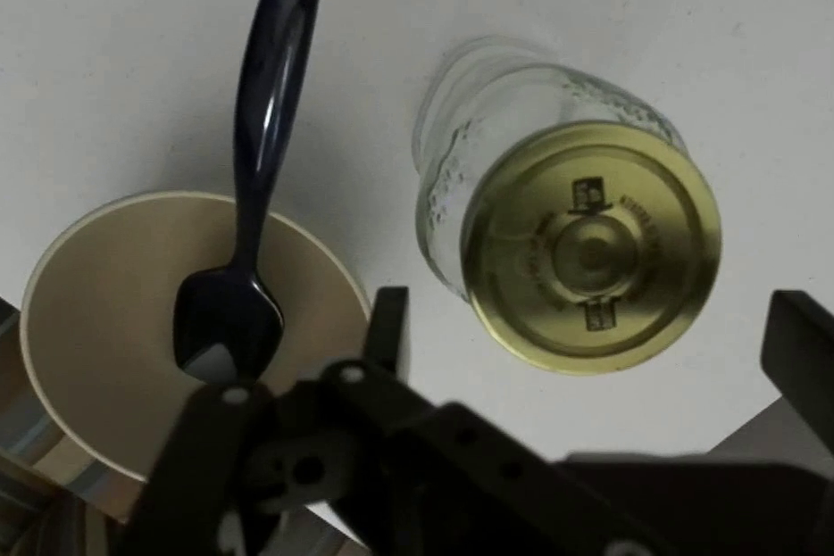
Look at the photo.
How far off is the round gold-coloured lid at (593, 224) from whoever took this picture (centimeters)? 16.0
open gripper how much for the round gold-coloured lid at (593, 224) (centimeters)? 6.4
